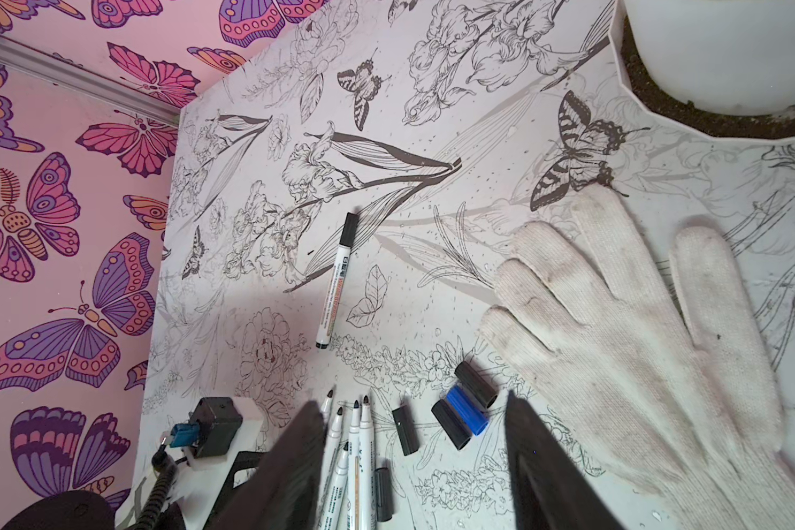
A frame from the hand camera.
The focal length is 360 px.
Input: How far forward until the jaws are level with the white glove seen at <629, 337>?
a. 11.1 cm
b. 5.5 cm
c. 45.0 cm
d. 22.3 cm
Output: a
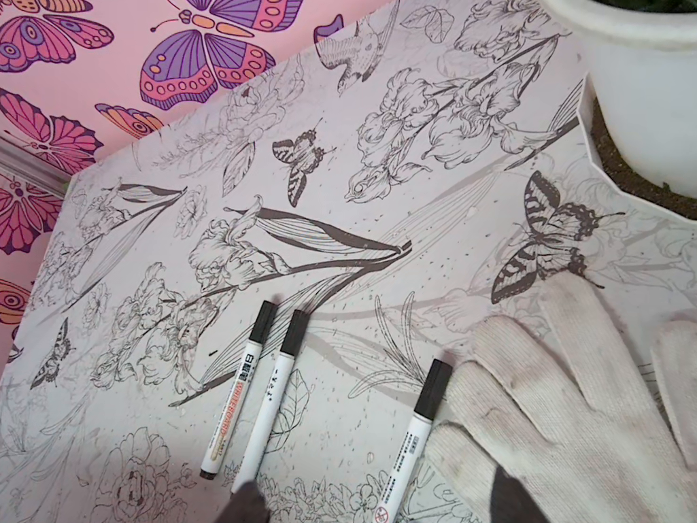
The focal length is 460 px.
Input: How far forward until the jaws are level with the glove seen at <619, 448>?
a. 2.7 cm
b. 1.4 cm
c. 5.3 cm
d. 10.1 cm
Output: d
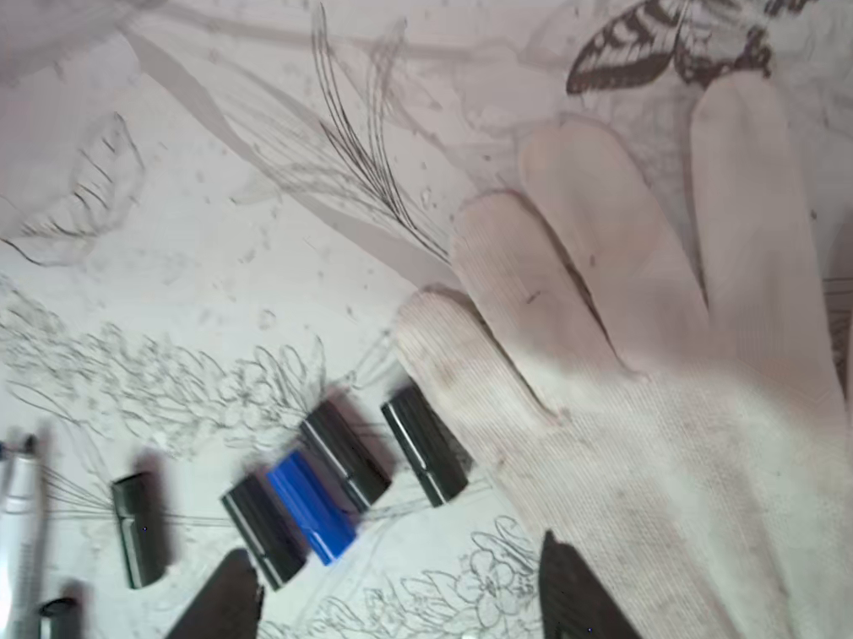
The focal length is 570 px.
Input: How far forward until the jaws are level with the caps?
a. 7.5 cm
b. 11.7 cm
Output: a
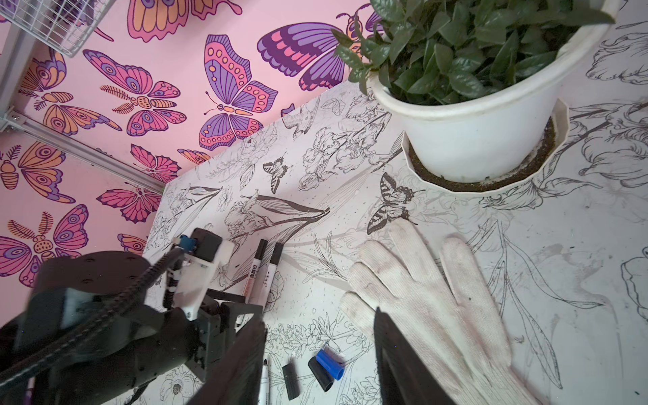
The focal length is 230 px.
Input: How far forward until the jaws are level with the glove?
a. 20.6 cm
b. 10.8 cm
c. 75.5 cm
d. 39.5 cm
Output: b
